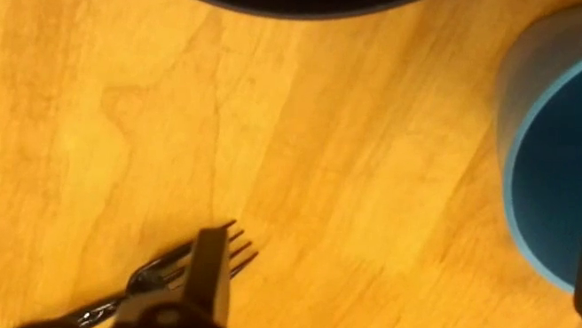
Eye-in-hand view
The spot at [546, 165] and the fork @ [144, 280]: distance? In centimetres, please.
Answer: 17.1 cm.
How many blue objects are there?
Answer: Just one.
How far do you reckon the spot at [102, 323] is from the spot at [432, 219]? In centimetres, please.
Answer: 16.4 cm.
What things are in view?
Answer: A fork, a blue cup and part of a dark curved object are on a wooden surface, with part of the gripper in front.
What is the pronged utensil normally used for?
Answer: It is used for picking up and eating food.
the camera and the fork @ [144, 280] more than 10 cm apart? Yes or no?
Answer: Yes.
